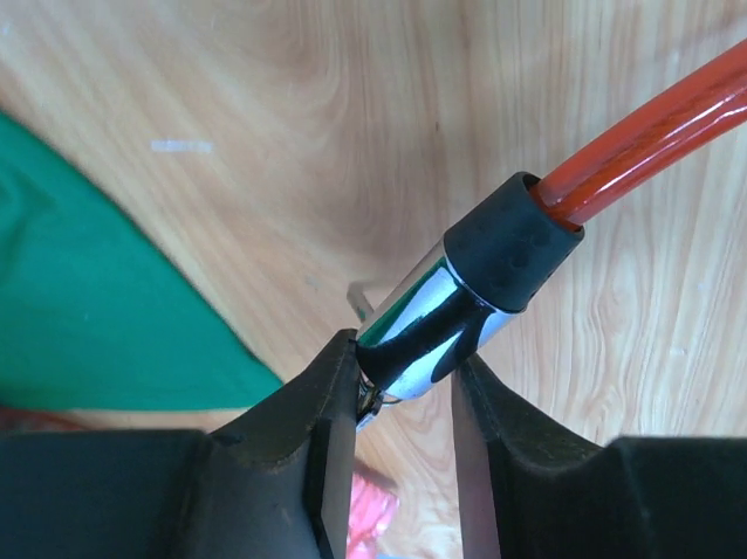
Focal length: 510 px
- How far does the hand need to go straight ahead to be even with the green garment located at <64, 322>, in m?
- 0.061 meters from the fingertips.
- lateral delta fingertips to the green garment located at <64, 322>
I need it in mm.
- Approximately 175 millimeters to the left.
